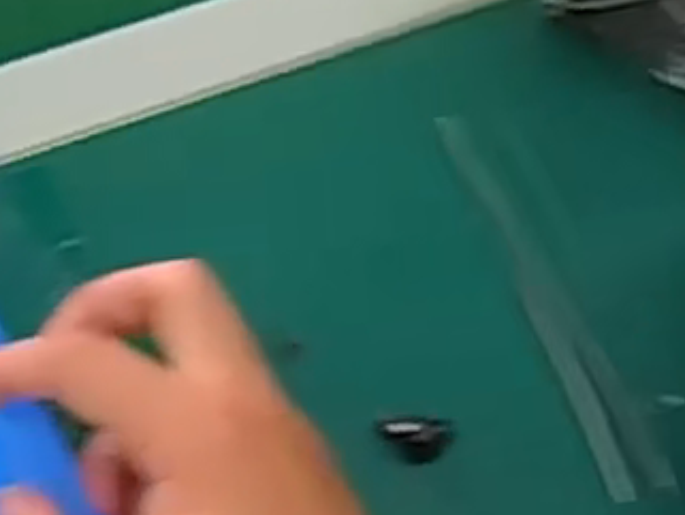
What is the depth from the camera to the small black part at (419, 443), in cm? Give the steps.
Edges: (376, 432), (454, 432)
Actual size parallel to the image plane ≈ 2.4 cm
Size in pixels = 454 − 376 = 78 px
Focal length ≈ 1510 px
Distance = focal length × actual size / size in pixels = 1510 × 2.4 / 78 = 46.5 cm
